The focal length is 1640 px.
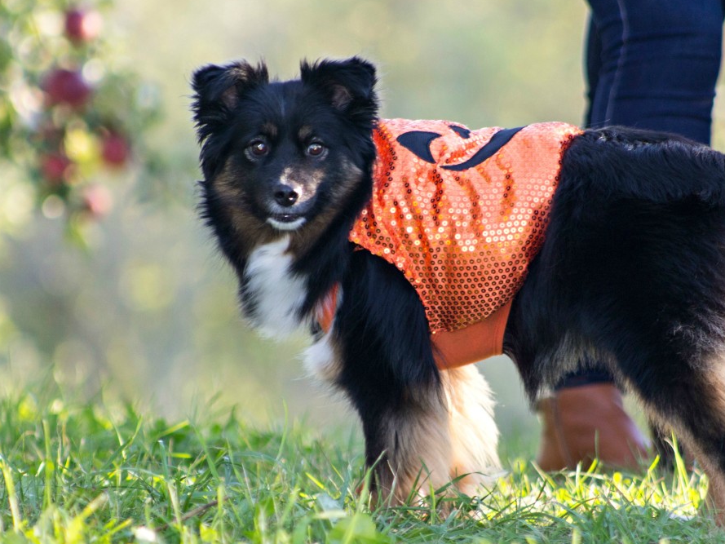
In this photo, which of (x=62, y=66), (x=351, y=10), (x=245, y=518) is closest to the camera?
(x=245, y=518)

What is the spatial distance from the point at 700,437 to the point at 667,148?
939 millimetres

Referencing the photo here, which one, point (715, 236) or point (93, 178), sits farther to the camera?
point (93, 178)

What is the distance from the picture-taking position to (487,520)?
4.88 m

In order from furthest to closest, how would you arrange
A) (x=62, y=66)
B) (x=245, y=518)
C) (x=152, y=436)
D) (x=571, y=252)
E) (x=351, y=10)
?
(x=351, y=10) → (x=62, y=66) → (x=152, y=436) → (x=571, y=252) → (x=245, y=518)

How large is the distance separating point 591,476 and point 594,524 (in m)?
1.50

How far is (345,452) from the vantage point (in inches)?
277

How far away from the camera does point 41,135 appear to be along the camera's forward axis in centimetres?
821

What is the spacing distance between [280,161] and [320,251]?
1.16ft

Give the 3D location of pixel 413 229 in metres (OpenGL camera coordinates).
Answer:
(0.17, 0.14, -5.31)

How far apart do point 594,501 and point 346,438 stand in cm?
316

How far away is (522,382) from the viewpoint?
5888 mm

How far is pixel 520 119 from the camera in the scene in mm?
34528

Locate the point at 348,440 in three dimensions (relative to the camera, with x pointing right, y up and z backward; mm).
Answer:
(-64, -777, -7571)

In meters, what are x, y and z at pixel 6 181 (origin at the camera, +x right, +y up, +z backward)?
(-2.62, 0.67, -12.12)

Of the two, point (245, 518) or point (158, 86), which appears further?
point (158, 86)

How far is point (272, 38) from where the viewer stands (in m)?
36.5

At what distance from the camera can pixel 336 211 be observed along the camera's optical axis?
5.82 m

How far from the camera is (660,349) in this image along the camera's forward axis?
5.05 m

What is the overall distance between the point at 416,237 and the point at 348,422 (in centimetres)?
344

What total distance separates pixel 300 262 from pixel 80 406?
6.73 feet

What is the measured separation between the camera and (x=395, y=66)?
3615 centimetres

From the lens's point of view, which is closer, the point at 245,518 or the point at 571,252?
the point at 245,518
